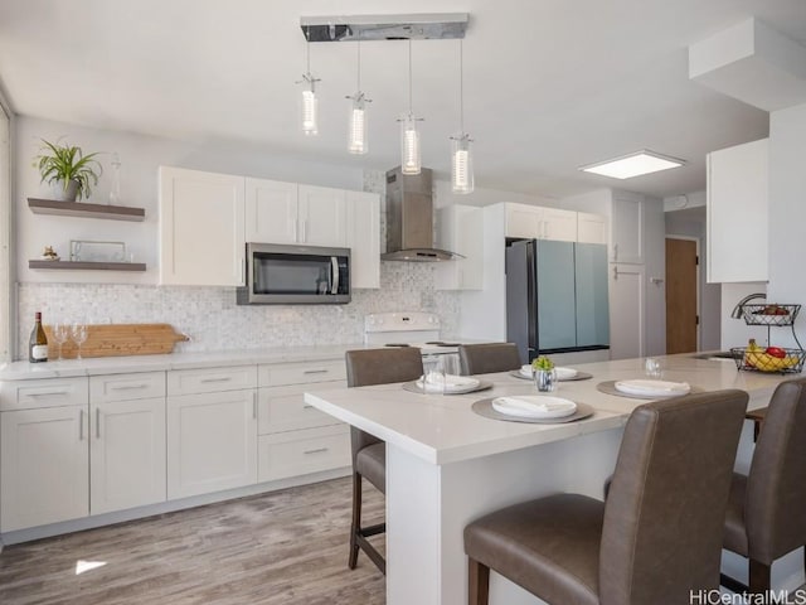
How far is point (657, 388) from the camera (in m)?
1.78
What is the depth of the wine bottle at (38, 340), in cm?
280.1
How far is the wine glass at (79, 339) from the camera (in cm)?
302.3
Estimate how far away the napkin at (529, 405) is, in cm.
146.5
